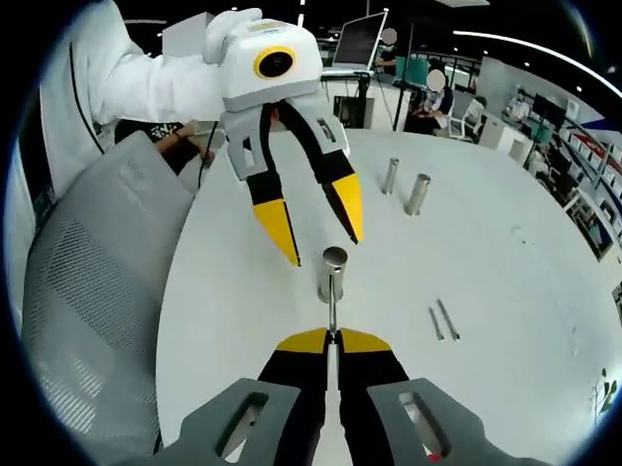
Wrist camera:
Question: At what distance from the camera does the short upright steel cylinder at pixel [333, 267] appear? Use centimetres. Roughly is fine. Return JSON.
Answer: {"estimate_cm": 16}

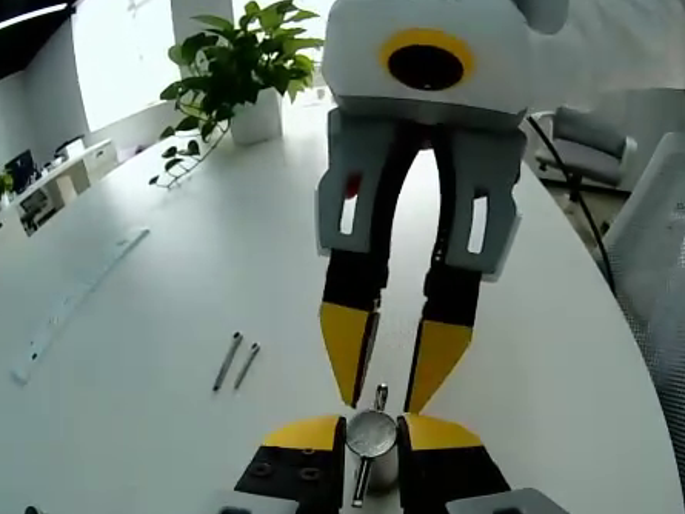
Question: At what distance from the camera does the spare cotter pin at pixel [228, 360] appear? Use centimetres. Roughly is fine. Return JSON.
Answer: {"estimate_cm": 22}

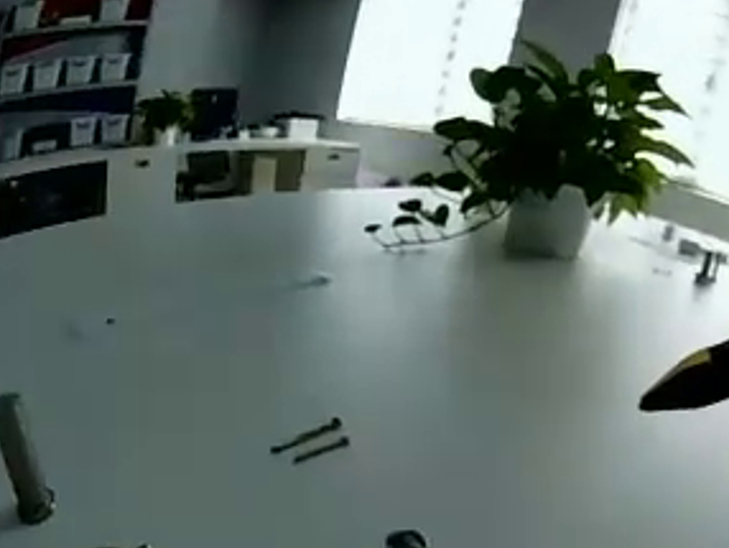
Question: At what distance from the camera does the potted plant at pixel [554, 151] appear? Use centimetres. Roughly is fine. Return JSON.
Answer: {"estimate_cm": 77}

